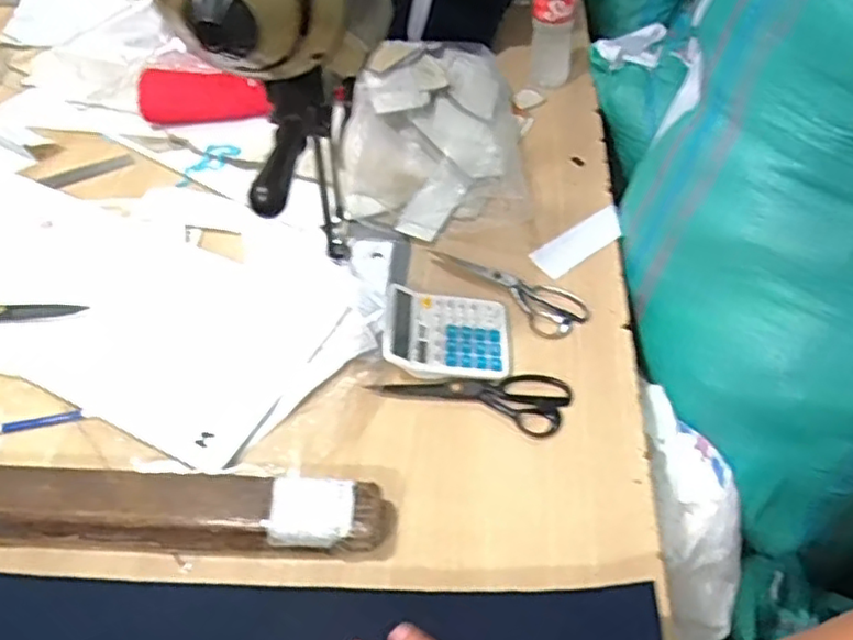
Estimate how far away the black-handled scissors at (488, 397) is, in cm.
80.2
